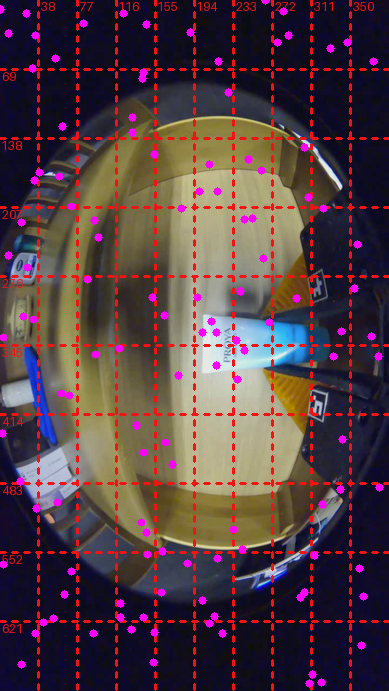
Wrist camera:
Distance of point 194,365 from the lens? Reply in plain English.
Estimated at 18.0 cm.
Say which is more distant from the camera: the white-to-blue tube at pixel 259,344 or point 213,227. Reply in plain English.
Looks like point 213,227.
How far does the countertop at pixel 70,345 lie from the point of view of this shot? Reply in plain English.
The camera is 8.7 cm from the countertop at pixel 70,345.
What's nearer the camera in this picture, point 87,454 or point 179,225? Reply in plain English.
Point 87,454, I think.
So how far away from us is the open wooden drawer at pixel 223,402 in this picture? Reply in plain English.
Close to 17.4 cm.
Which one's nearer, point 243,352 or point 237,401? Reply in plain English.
Point 243,352.
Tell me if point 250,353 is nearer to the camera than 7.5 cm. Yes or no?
No
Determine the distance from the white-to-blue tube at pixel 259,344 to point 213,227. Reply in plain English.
It's about 14.4 cm.
